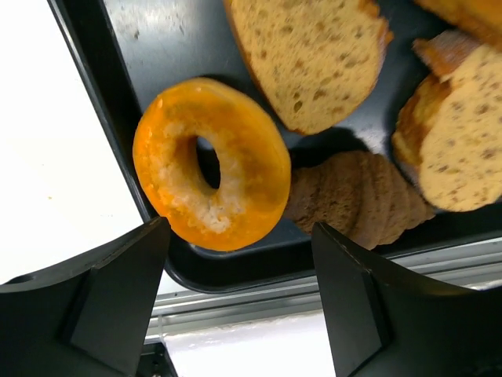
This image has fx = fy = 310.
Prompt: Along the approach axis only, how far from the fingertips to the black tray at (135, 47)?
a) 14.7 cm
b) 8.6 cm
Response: b

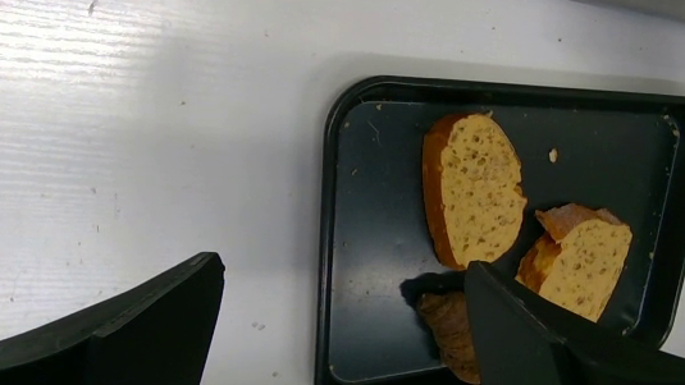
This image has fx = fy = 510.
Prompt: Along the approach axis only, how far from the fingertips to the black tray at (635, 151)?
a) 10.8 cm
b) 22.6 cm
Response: b

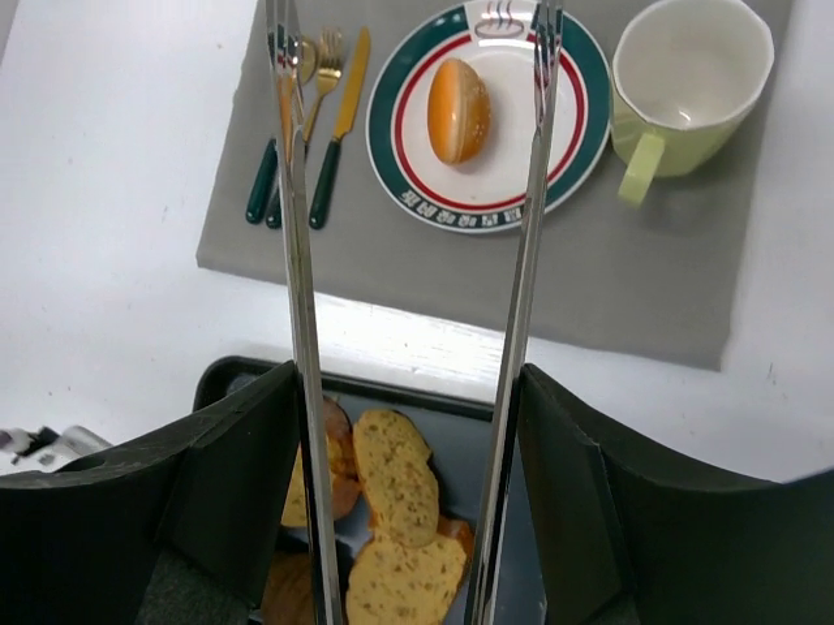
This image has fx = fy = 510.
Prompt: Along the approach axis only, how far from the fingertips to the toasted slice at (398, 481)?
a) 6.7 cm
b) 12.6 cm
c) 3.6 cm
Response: a

